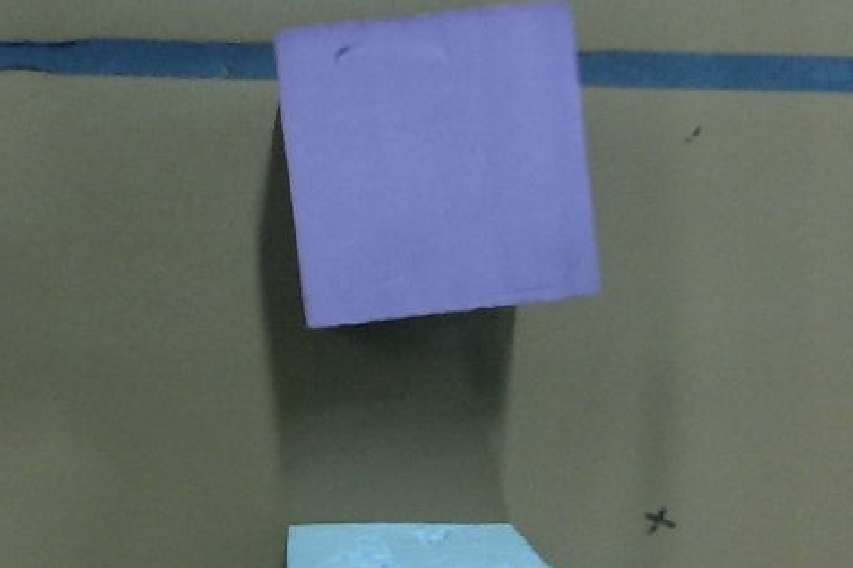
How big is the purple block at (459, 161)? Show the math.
Physical span ≈ 6.7 cm
Opposite edges: (290, 179), (584, 148)
Apparent span = √((584 - 290)² + (179 - 148)²) = 296 px
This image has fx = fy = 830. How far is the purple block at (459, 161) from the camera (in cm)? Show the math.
Depth = focal length × physical span / apparent span = 830 × 6.7 / 296 = 18.8 cm
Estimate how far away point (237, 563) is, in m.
0.239
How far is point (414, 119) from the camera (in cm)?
19.1
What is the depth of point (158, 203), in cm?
24.4
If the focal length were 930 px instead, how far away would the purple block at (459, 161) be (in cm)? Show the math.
Depth = focal length × physical span / apparent span = 930 × 6.7 / 296 = 21.1 cm
